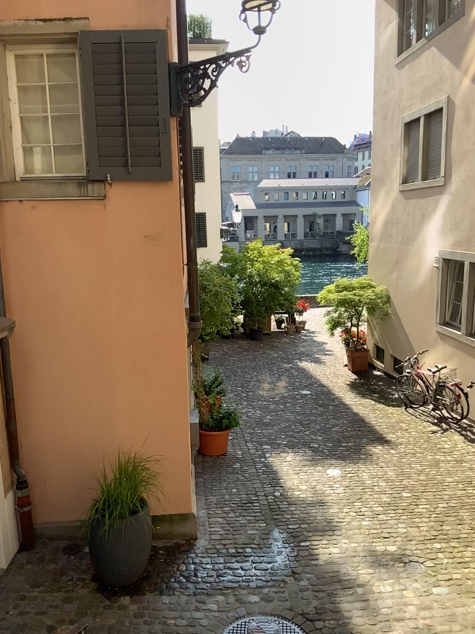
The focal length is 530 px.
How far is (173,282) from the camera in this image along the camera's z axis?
4867 millimetres

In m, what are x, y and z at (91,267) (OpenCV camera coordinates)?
(-1.35, -0.44, 4.86)

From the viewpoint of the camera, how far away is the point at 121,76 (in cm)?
455

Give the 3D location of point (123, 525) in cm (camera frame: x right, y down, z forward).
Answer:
(-95, 174, 437)

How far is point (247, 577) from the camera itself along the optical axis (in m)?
4.70

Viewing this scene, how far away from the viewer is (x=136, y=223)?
189 inches

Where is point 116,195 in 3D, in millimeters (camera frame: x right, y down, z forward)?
(-1105, -1079, 4766)

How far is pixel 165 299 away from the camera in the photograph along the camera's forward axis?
16.1ft

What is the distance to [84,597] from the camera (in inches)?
176

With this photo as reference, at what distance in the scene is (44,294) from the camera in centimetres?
489

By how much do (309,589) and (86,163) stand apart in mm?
4176

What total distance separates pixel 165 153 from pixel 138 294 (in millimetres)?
1294

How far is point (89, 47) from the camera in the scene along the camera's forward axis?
4.51 meters

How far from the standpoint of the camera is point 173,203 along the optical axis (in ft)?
15.6

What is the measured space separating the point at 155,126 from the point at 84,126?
25.0 inches
